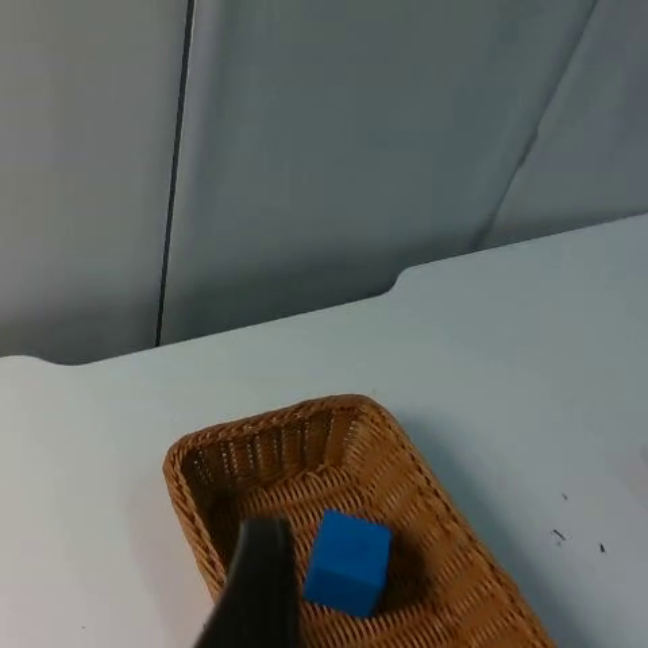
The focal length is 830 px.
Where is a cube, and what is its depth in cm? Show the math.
Position in the image: (348, 563)
Opposite edges: (335, 610), (363, 519)
Size in pixels = sqrt((363 - 335)^2 + (610 - 519)^2) = 95 px
True size ≈ 6.8 cm
Distance from the camera = focal length * true size / size in pixels = 830 * 6.8 / 95 = 59.4 cm
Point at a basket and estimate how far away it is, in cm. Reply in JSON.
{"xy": [189, 493], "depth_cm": 59.5}
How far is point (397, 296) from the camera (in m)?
0.867
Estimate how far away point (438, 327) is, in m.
0.842
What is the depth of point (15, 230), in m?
0.689
